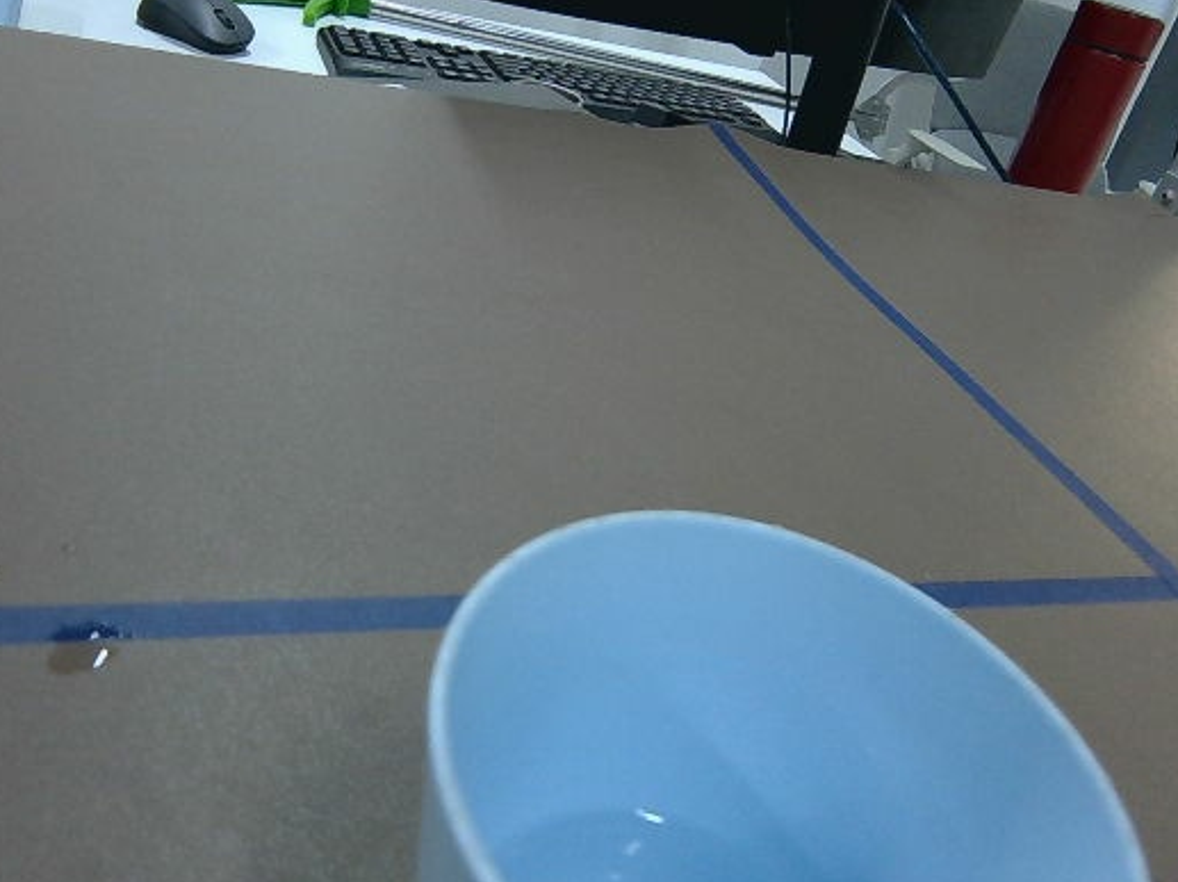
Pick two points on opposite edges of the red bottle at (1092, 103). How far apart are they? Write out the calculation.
Physical span ~ 6.3 cm
Edges: (1043, 81), (1122, 117)
Span in the image = sqrt((1122 - 1043)**2 + (117 - 81)**2) = 87 px
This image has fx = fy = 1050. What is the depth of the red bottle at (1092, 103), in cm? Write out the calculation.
Depth = focal length * physical span / span in the image = 1050 * 6.3 / 87 = 76.0 cm
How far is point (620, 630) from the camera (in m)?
0.15
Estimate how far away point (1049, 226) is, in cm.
64.8
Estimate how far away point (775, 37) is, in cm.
78.3
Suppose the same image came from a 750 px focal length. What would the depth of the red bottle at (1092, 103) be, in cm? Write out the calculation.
Depth = focal length * physical span / span in the image = 750 * 6.3 / 87 = 54.3 cm
